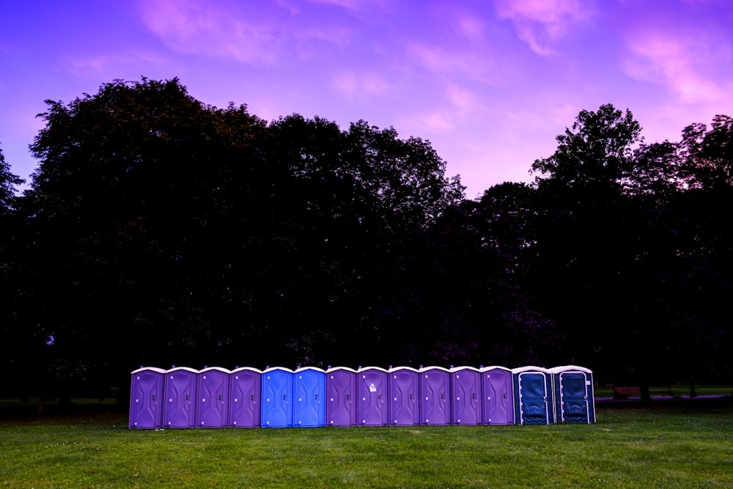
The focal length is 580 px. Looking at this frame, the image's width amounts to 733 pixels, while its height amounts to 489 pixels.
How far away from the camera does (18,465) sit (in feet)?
35.2

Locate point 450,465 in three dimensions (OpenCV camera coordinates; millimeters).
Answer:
(1504, 3953, 10430)

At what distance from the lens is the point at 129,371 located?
2500 cm

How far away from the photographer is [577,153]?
1244 inches

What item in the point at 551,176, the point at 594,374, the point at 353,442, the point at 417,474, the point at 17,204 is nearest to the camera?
the point at 417,474

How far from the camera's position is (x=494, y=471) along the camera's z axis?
991cm

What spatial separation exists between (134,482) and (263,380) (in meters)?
7.45

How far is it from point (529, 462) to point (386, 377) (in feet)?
22.6

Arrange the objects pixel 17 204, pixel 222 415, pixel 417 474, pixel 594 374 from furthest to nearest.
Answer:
pixel 594 374
pixel 17 204
pixel 222 415
pixel 417 474

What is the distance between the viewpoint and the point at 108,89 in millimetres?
23156

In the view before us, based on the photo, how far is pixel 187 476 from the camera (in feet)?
31.7

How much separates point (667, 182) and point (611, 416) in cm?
1201

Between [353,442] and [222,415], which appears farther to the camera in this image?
[222,415]

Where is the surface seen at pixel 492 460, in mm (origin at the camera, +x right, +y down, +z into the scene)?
(2355, 4037, 10906)

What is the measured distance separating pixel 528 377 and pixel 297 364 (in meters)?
11.0

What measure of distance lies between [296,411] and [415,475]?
7656mm

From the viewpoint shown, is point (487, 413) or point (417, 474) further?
point (487, 413)

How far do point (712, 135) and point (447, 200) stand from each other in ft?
40.1

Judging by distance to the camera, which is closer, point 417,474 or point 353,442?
point 417,474

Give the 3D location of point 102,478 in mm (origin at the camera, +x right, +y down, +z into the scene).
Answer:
(-4369, 3866, 9625)

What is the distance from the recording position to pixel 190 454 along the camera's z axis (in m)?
11.6

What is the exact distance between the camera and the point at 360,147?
28203 millimetres

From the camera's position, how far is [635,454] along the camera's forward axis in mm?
11391
